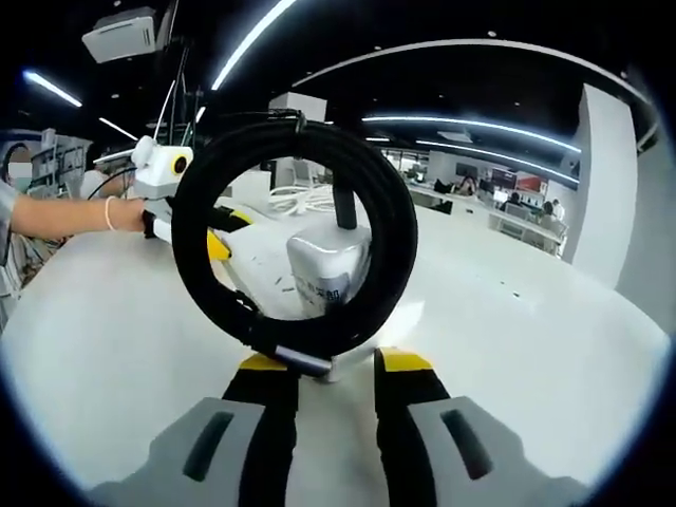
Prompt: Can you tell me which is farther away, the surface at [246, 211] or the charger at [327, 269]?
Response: surface at [246, 211]

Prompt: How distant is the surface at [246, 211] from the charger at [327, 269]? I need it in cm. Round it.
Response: 42

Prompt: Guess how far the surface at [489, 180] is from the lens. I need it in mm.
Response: 3820

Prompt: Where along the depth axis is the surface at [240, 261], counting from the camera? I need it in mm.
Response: 199

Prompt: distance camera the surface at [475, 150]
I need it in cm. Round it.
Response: 397

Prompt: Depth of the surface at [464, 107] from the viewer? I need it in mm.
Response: 3014

